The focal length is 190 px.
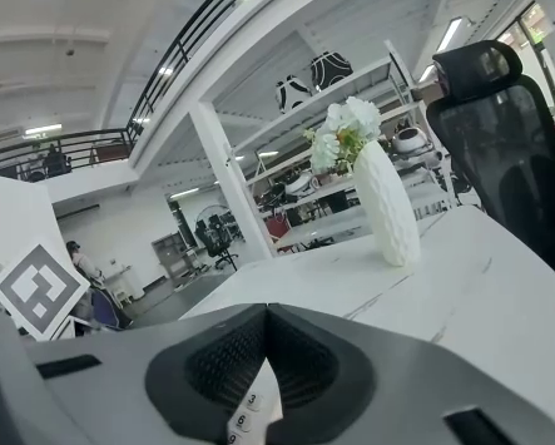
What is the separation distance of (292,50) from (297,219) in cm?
246.0

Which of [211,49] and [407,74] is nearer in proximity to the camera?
[407,74]

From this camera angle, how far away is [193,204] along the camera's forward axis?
19.985 ft

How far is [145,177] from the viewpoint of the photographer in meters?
3.404

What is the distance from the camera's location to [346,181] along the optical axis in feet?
5.634

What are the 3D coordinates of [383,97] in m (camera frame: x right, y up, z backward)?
(3.120, 3.572, -4.388)

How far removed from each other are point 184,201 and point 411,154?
626.7 centimetres

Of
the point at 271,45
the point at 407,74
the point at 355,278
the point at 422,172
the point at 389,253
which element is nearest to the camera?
the point at 389,253

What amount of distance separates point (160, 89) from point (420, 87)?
605.2cm

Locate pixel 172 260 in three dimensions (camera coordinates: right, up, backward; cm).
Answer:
(-275.4, -101.8, -453.1)

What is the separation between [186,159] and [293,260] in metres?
4.616

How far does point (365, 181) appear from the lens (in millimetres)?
263

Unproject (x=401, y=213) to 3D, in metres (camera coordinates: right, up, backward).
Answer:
(0.181, 0.011, -0.248)

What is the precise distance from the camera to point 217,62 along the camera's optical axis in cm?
156.9

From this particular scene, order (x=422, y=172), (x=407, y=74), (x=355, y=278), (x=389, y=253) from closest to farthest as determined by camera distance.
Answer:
(x=389, y=253), (x=355, y=278), (x=407, y=74), (x=422, y=172)

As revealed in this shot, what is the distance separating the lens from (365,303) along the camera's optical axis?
24.6 centimetres

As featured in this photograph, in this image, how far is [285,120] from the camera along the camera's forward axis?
171.3 cm

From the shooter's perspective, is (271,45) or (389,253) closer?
(389,253)

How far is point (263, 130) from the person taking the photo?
5.906 feet

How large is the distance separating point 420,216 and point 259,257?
2.152 m

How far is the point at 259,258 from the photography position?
7.736ft

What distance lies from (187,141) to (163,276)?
3383 millimetres

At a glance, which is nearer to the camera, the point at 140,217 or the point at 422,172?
the point at 422,172
